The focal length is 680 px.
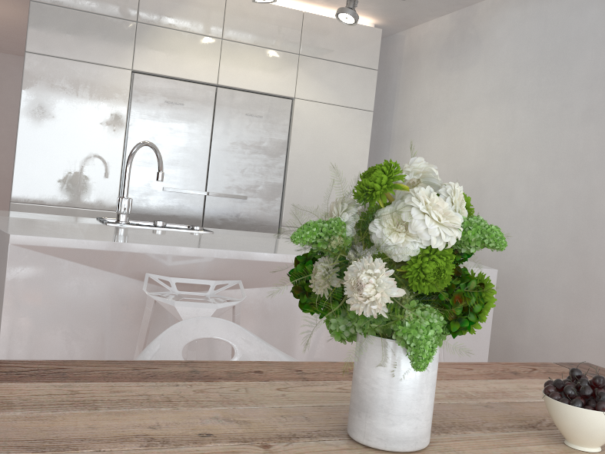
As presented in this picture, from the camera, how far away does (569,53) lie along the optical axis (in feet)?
11.8

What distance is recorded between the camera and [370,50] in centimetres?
502

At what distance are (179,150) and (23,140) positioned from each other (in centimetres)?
95

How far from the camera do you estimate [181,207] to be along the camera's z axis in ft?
15.0

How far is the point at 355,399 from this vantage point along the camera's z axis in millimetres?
1051

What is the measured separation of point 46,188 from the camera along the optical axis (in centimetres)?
425

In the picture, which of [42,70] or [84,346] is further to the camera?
[42,70]

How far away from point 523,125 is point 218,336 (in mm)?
2523

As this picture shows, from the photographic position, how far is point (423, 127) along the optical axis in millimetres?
4871

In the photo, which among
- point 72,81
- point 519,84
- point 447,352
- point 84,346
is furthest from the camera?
point 72,81

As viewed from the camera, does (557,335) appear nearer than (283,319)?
No

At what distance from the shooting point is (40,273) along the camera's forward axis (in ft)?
8.17

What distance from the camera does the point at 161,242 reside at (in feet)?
8.87

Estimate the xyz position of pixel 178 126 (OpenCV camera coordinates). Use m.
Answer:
(-0.82, -0.67, 4.54)

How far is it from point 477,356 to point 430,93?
224 centimetres

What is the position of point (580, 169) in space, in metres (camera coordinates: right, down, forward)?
(1.42, -0.30, 3.45)

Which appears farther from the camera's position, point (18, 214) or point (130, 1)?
point (130, 1)

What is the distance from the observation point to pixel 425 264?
961 mm

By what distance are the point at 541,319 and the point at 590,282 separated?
0.39 metres

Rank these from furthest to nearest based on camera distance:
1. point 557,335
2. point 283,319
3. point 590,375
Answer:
1. point 557,335
2. point 283,319
3. point 590,375

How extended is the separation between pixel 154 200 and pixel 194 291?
1.85 metres

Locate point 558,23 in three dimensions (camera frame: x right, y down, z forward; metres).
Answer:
(1.40, -1.12, 3.68)

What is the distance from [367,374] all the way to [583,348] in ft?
8.77
